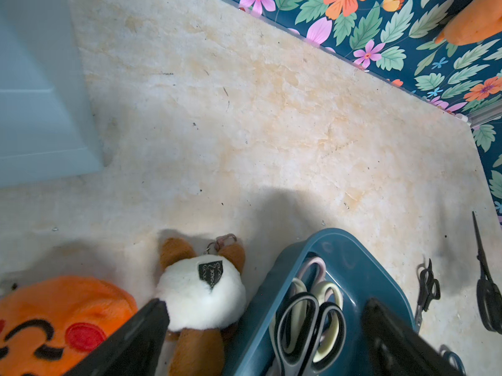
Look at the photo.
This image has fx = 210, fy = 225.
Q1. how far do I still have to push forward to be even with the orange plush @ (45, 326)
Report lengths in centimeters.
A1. 0.5

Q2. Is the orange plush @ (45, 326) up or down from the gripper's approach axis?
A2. down

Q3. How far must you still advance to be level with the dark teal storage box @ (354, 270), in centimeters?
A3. 10.8

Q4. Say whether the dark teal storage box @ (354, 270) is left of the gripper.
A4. No

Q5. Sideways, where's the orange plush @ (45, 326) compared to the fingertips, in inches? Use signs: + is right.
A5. -4.6

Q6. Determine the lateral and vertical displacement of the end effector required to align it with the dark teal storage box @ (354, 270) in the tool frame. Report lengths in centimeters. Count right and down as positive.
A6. [9.6, 9.3]

